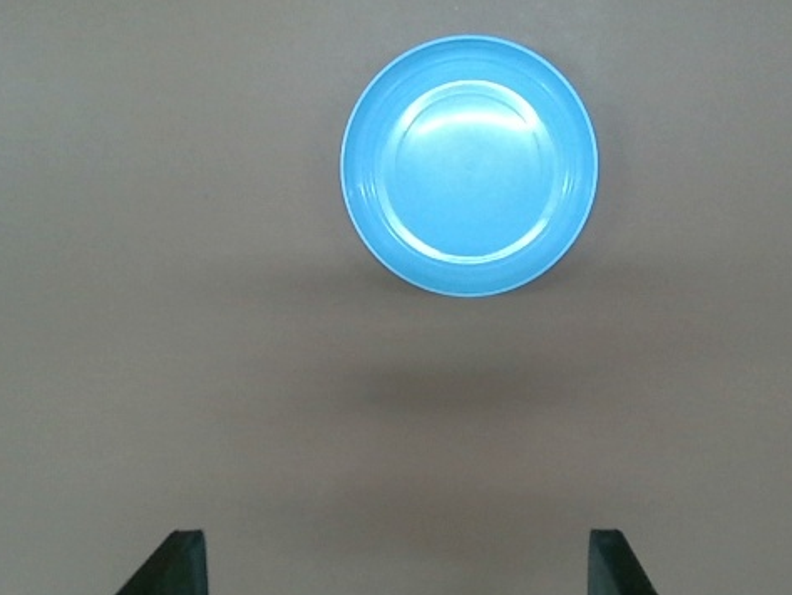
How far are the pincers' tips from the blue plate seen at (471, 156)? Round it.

0.39 metres

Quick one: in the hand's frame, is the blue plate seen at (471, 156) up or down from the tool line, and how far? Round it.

0.14 metres up

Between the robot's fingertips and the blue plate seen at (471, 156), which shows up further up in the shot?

the blue plate seen at (471, 156)

